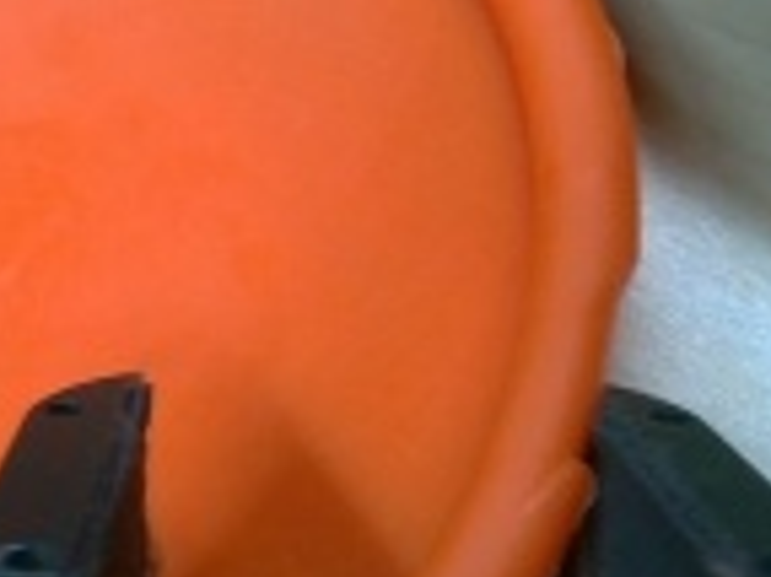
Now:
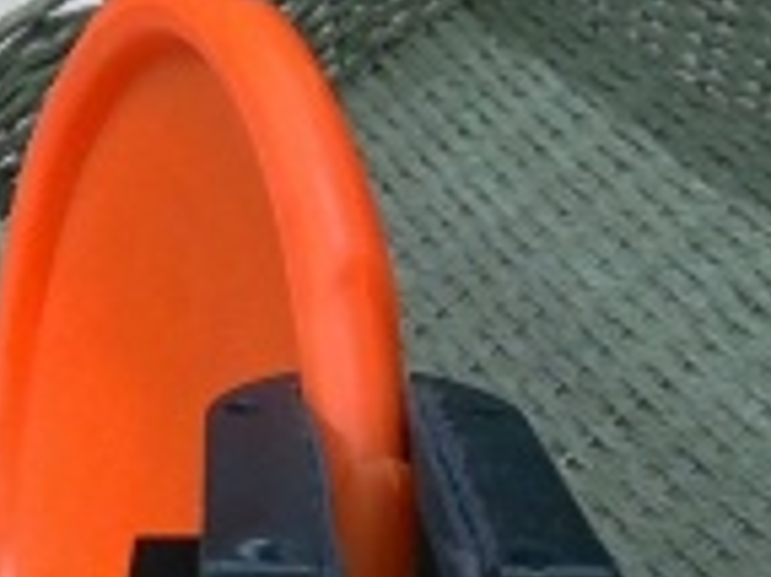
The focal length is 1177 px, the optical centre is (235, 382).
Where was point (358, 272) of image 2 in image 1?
moved
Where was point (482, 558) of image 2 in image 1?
on the gripper
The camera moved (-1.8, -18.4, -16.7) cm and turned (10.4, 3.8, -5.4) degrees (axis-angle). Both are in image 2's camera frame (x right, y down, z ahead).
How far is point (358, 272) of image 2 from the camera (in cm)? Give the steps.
Same point in image 1: it moved, so can't triangulate
Estimated depth ≈ 9.9 cm
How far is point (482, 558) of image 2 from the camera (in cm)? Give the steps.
Same point in image 1: it moves with the camera, so can't triangulate
Estimated depth ≈ 7.6 cm
